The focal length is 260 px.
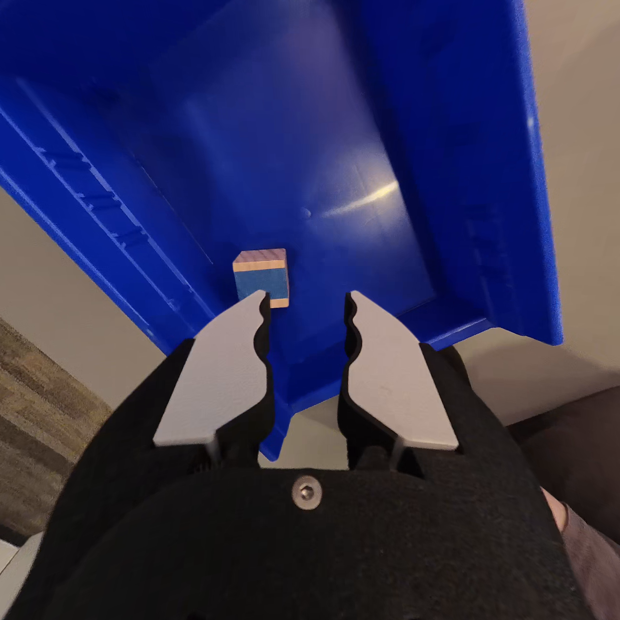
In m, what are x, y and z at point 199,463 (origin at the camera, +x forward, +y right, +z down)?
(0.060, -0.026, 0.036)

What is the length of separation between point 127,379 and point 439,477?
1.051 feet

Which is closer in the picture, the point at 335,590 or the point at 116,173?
the point at 335,590

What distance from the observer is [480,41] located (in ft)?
0.36

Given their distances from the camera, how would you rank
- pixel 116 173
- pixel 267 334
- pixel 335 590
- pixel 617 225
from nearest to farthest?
pixel 335 590 → pixel 267 334 → pixel 116 173 → pixel 617 225

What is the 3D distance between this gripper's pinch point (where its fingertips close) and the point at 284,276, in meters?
0.06

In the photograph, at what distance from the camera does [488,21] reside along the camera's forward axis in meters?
0.10

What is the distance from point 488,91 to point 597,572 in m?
0.34

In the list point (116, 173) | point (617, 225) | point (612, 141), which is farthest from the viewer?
point (617, 225)

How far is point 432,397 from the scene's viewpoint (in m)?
0.07

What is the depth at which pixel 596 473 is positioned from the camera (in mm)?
264

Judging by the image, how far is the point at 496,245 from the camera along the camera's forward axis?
16.6 cm

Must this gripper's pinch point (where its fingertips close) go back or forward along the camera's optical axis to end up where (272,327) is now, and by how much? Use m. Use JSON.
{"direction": "forward", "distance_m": 0.118}

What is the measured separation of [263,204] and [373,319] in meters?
0.15

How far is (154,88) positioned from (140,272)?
0.13 meters

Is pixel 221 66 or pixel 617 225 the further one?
pixel 617 225

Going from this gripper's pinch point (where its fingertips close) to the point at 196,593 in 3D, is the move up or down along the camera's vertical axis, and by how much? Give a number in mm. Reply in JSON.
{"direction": "down", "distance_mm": 49}

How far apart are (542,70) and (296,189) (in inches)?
7.56

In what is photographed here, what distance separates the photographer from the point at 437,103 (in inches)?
5.90

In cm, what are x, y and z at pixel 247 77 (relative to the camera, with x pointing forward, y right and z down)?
(17.8, -4.3, -15.9)

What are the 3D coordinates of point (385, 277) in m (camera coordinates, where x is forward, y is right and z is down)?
(0.245, 0.071, -0.030)

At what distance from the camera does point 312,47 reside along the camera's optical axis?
0.570 ft

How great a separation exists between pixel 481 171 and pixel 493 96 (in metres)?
0.04

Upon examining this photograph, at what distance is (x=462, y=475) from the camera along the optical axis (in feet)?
0.18

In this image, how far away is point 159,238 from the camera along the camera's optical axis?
179mm

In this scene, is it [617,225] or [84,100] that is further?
[617,225]

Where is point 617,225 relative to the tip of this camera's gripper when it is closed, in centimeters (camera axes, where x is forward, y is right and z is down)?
(9.0, 27.8, -6.9)
